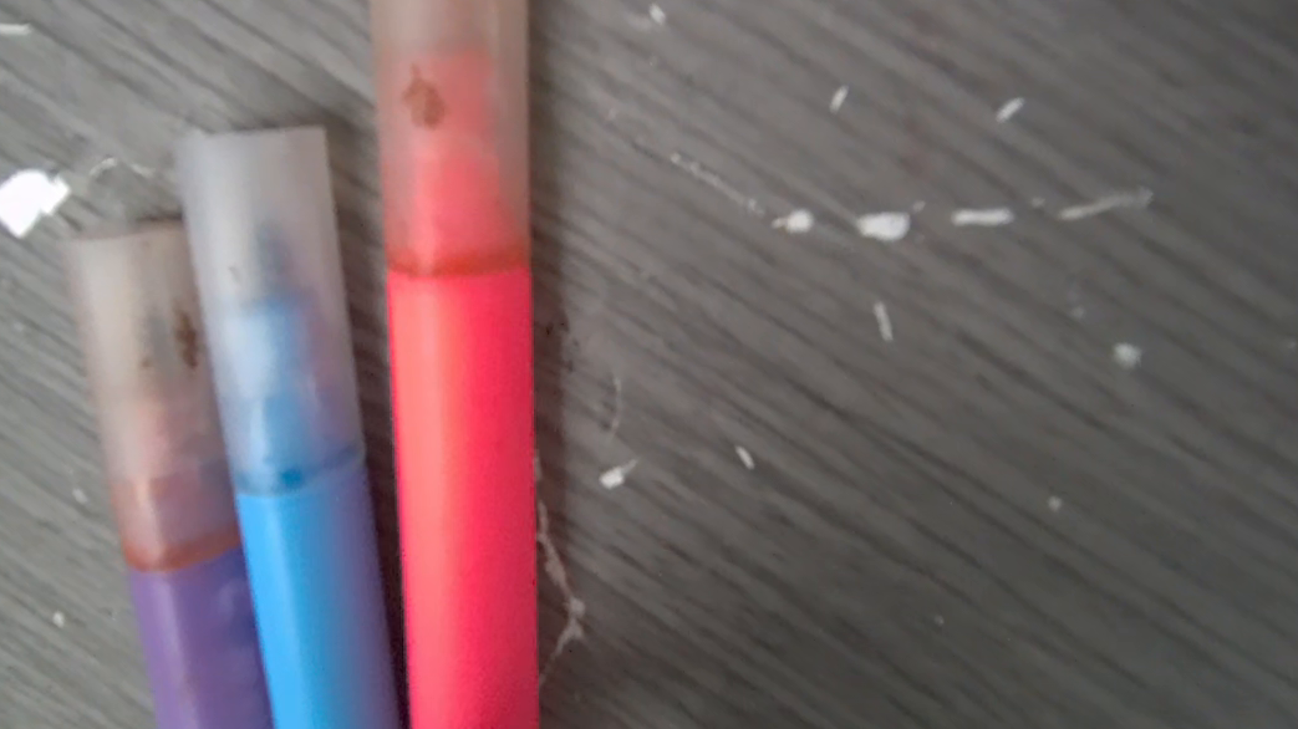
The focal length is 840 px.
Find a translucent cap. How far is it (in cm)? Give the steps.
Location: (254, 178)
Opposite edges: (204, 316), (345, 298)
Size in the image = √((345 - 204)² + (316 - 298)²) = 142 px
Real size ≈ 1.4 cm
Distance from the camera = focal length · real size / size in the image = 840 · 1.4 / 142 = 8.3 cm
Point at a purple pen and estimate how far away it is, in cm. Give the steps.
Location: (130, 271)
Opposite edges: (147, 666), (258, 644)
Size in the image = √((258 - 147)² + (666 - 644)²) = 113 px
Real size ≈ 1.3 cm
Distance from the camera = focal length · real size / size in the image = 840 · 1.3 / 113 = 9.7 cm
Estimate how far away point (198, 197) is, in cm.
8.3
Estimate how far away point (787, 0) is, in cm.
8.1
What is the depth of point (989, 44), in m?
0.08
